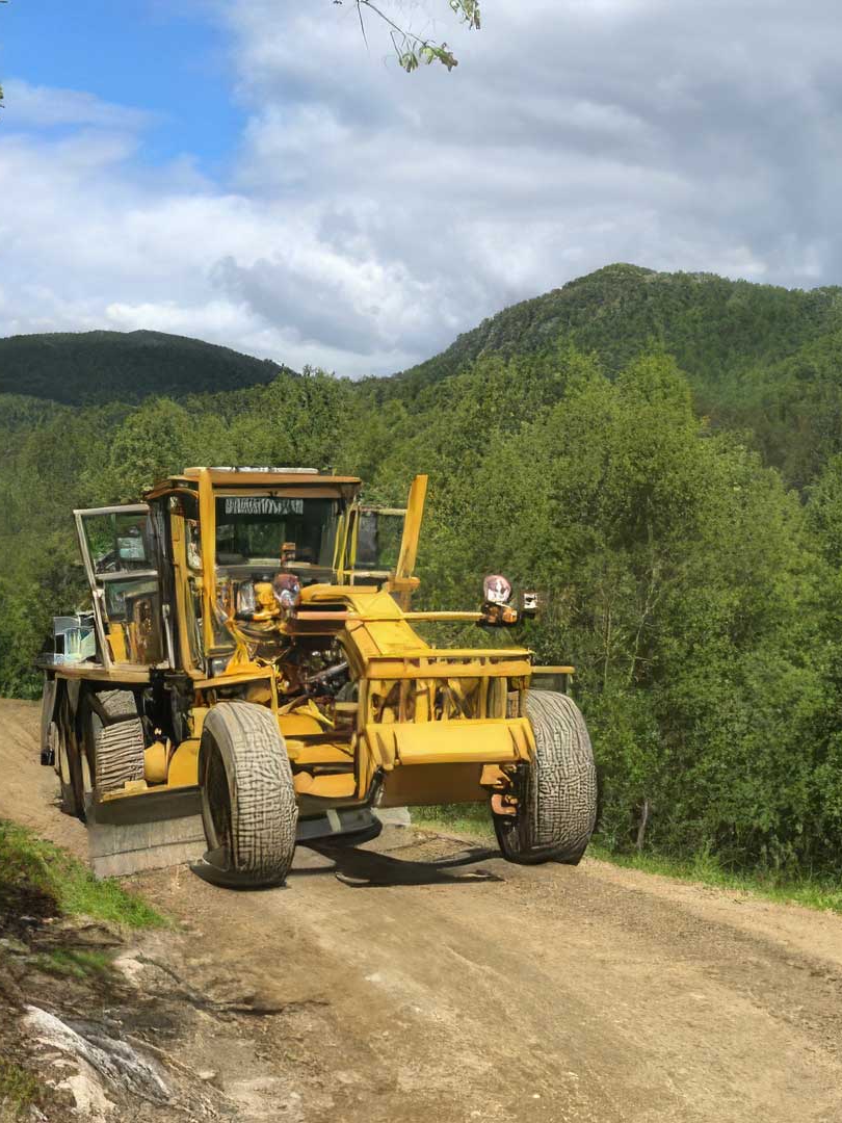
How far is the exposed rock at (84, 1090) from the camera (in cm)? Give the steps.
Endpoints: (67, 1075), (102, 1122)
True size ≈ 23.7 cm
Size in the image = √((102 − 67)² + (1122 − 1075)²) = 59 px
Focal length ≈ 1340 px
Distance from the camera = focal length × true size / size in the image = 1340 × 23.7 / 59 = 538.3 cm
